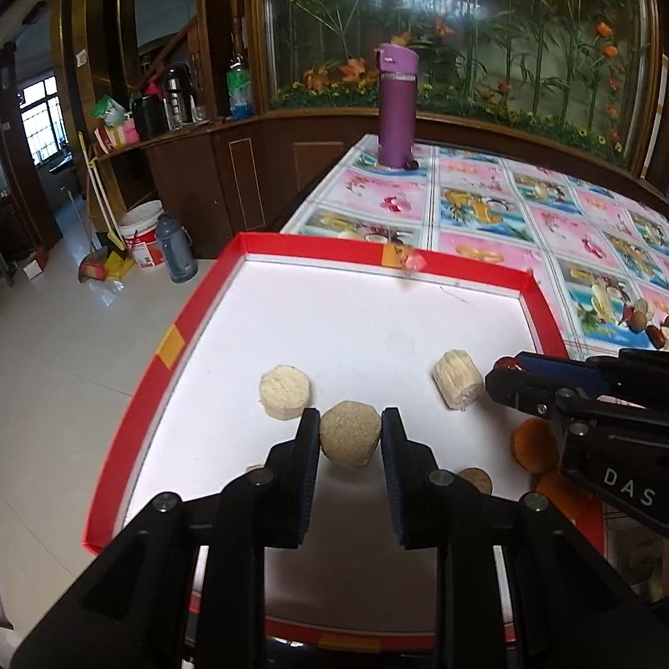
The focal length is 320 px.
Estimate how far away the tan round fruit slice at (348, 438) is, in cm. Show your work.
True span ≈ 2.5 cm
Edges: (345, 466), (354, 401)
Span in pixels = √((354 − 345)² + (466 − 401)²) = 66 px
Distance = focal length × true span / span in pixels = 320 × 2.5 / 66 = 12.1 cm
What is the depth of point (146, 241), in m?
1.41
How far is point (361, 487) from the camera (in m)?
0.15
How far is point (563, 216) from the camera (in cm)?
39.0
